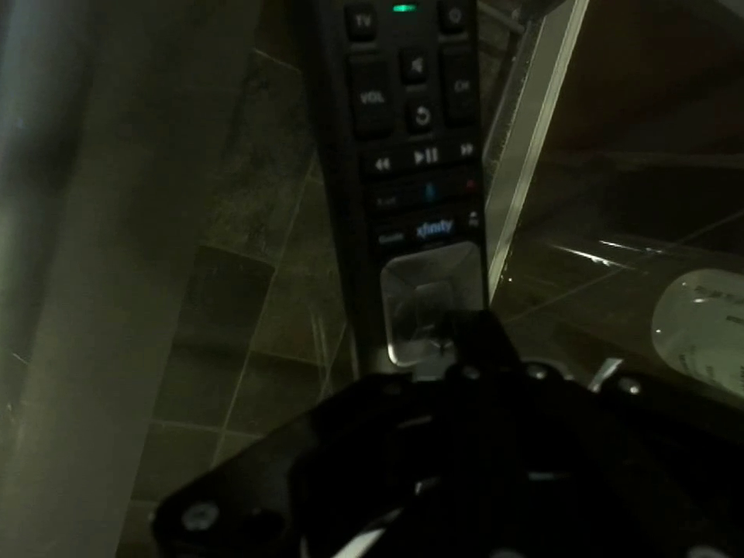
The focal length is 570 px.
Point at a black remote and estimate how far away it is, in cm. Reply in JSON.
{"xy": [389, 49], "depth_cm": 14.3}
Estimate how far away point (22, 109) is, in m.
0.145
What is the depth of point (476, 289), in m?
0.168
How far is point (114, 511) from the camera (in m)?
0.180
